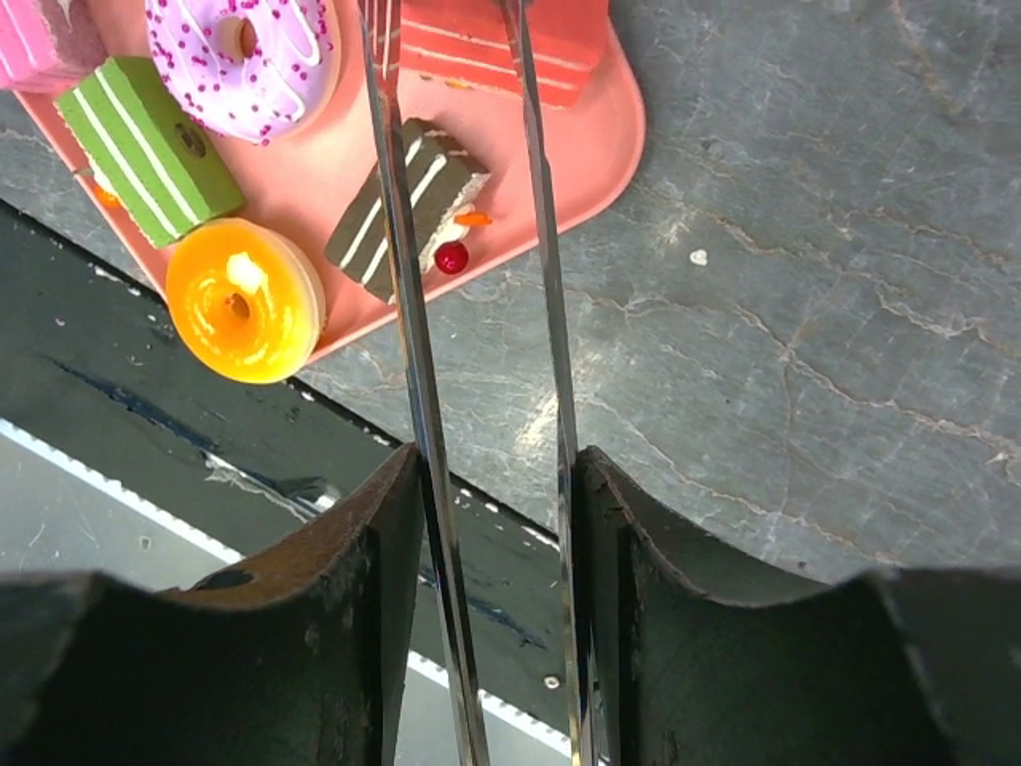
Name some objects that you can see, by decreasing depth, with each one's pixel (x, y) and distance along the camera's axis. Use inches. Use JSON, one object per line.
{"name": "pink tray", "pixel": [299, 187], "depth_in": 10.4}
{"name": "orange glazed donut", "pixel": [241, 296], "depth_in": 10.0}
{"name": "green striped cake slice", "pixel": [165, 171], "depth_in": 9.5}
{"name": "brown striped cake slice", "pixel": [444, 177], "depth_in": 9.0}
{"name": "purple frosted donut", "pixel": [252, 71], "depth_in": 8.5}
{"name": "red cake slice", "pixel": [457, 42], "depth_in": 7.9}

